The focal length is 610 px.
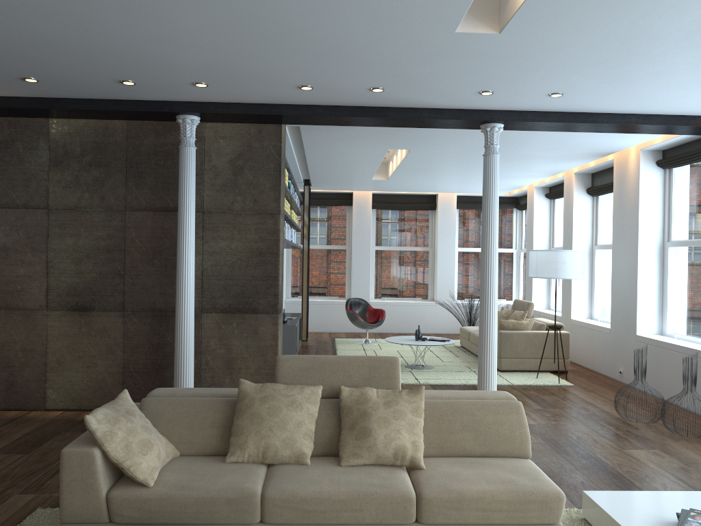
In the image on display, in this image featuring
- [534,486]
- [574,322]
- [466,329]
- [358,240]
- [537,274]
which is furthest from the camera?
[358,240]

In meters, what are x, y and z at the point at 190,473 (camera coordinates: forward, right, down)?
(3.26, -0.86, 1.13)

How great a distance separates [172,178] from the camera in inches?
238

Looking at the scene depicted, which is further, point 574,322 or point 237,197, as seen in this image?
point 574,322

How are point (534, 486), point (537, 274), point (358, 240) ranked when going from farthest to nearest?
point (358, 240) > point (537, 274) > point (534, 486)

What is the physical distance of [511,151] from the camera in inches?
309

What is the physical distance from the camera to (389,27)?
3.76 meters

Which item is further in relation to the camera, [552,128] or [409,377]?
[409,377]

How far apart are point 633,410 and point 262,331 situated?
4.02m

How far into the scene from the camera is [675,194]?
24.6 ft

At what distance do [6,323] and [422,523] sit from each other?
481 cm

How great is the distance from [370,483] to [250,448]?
2.37 ft

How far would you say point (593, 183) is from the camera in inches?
379

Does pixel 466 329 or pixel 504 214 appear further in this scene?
pixel 504 214

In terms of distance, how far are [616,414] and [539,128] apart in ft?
10.00

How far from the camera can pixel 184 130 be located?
578 cm

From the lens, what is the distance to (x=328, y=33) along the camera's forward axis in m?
3.89

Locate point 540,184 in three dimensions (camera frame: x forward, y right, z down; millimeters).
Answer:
(11182, 3499, -1444)

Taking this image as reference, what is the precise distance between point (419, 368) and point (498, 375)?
1.09 metres

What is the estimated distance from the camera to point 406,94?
17.3 feet

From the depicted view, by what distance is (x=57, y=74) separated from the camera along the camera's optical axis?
486 centimetres

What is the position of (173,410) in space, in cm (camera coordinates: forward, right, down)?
(365, -106, 89)

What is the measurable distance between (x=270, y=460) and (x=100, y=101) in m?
3.87
